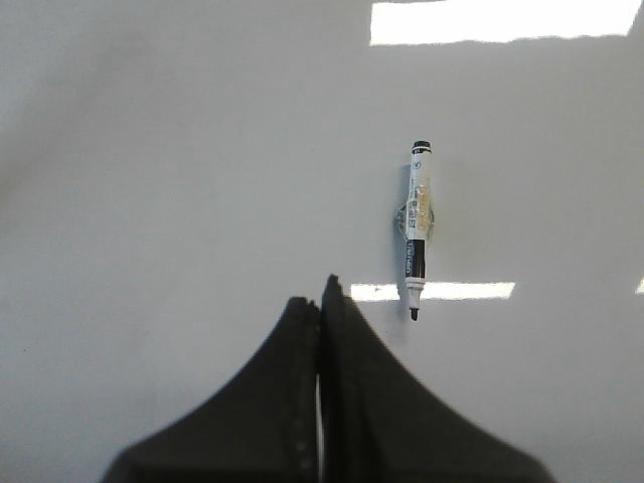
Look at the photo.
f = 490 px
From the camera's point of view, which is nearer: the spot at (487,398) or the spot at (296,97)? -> spot at (487,398)
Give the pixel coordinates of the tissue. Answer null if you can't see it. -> null
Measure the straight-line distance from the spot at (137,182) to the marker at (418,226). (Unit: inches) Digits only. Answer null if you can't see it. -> 9.0
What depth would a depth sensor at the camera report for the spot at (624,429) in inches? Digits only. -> 14.2
